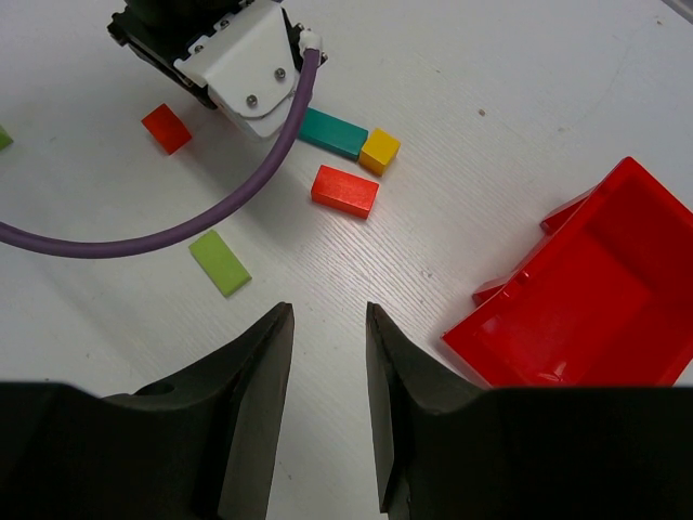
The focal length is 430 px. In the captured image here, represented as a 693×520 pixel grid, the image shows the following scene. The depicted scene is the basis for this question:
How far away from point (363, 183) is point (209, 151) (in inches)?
5.43

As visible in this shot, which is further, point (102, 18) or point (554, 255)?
point (102, 18)

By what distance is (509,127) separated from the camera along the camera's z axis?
14.89 inches

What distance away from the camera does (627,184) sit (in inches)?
11.68

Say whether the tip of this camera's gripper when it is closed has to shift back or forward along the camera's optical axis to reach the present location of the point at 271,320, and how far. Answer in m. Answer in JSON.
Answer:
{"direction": "back", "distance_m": 0.022}

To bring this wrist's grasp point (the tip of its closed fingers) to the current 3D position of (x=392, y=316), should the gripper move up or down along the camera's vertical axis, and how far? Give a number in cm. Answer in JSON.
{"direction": "down", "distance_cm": 2.4}

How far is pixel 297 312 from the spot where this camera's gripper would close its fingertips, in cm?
19.8

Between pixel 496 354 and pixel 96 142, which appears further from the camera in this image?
pixel 96 142

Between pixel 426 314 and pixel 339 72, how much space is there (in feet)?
0.75

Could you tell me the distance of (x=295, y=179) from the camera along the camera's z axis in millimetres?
363

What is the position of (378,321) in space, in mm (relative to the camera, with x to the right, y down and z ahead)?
(9, 16, 127)

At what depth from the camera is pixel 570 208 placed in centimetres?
32.1

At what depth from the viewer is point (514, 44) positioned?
1.289ft

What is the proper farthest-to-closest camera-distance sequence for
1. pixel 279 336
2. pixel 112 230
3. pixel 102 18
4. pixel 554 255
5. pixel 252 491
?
1. pixel 102 18
2. pixel 112 230
3. pixel 554 255
4. pixel 279 336
5. pixel 252 491

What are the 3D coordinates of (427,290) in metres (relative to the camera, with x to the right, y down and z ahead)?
(0.066, 0.020, 0.350)

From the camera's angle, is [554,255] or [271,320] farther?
[554,255]

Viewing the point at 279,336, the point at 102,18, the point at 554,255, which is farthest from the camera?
the point at 102,18

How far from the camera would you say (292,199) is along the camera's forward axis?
35.9 centimetres

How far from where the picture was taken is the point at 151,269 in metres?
0.34

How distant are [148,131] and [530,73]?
347 millimetres

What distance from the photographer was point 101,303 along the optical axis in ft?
1.11

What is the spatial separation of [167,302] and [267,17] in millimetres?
228

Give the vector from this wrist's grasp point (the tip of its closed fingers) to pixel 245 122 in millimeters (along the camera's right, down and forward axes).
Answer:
(-47, -92, 73)

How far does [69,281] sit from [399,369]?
0.34 metres

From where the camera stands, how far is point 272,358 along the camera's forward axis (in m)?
0.11

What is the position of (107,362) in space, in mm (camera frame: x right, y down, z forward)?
(-188, 75, 330)

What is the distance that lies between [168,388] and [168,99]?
36.2cm
